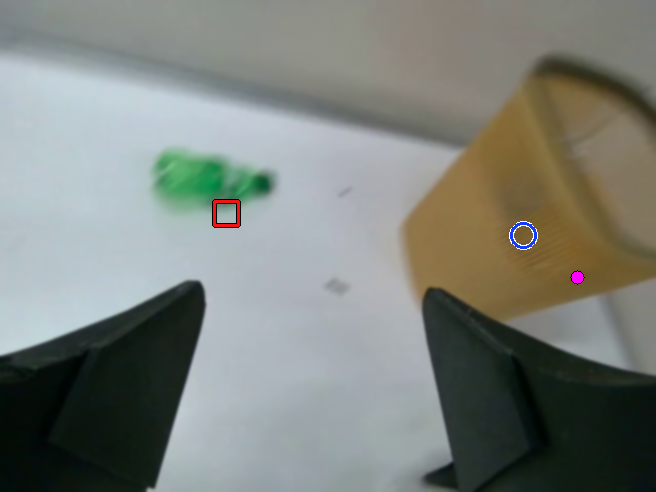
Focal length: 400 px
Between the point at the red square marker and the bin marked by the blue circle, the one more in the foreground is the bin marked by the blue circle.
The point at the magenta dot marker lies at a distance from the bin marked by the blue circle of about 7.3cm.
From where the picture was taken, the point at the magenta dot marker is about 41.5cm away.
